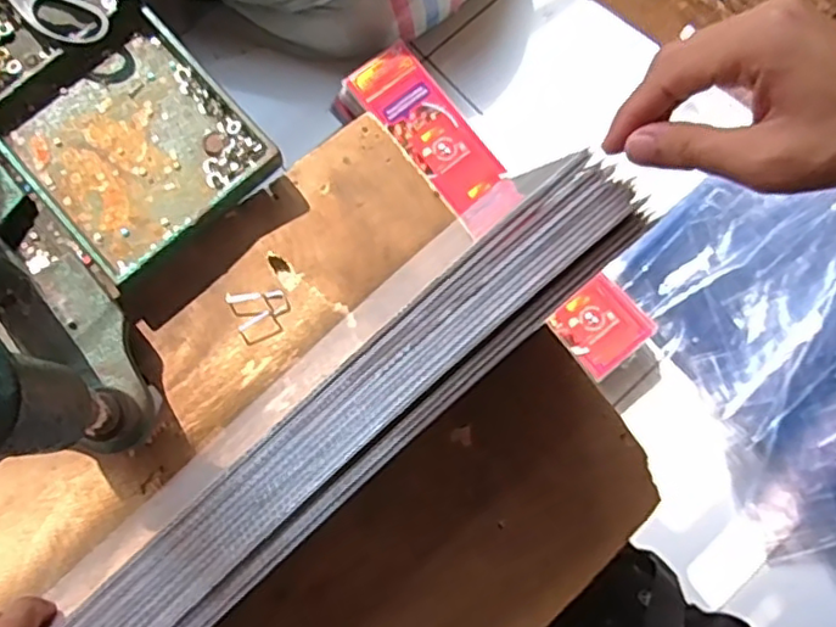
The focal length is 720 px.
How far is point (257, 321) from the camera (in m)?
0.452
